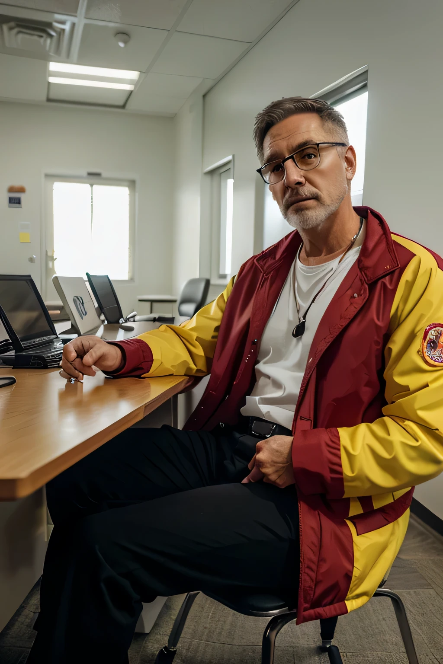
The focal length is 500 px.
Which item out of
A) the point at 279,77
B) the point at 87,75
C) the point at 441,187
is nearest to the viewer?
the point at 441,187

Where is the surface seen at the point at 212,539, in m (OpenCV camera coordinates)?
(-0.02, 0.37, 0.90)

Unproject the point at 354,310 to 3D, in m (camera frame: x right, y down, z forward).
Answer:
(0.28, -0.05, 1.03)

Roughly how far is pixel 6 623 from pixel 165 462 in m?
0.71

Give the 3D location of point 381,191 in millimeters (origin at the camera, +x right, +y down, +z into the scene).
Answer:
(846, -745, 2623)

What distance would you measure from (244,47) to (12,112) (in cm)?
356

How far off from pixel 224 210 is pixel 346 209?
4668mm

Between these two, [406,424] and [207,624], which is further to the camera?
[207,624]

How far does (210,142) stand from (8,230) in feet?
9.79

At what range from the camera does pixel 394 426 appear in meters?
0.90

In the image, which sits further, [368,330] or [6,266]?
[6,266]

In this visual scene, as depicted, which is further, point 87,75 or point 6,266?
point 6,266

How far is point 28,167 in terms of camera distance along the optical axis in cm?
661

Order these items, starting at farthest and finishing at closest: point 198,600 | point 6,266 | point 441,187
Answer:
point 6,266
point 441,187
point 198,600

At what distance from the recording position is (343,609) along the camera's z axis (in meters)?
0.86

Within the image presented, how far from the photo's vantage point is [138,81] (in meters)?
5.59

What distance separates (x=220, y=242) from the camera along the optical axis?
5926 millimetres

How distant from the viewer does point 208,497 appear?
963 millimetres

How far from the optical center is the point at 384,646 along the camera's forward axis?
144 cm

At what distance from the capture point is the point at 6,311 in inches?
61.9

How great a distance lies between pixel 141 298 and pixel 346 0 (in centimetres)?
379

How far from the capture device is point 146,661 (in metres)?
1.36

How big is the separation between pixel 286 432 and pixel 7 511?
814mm
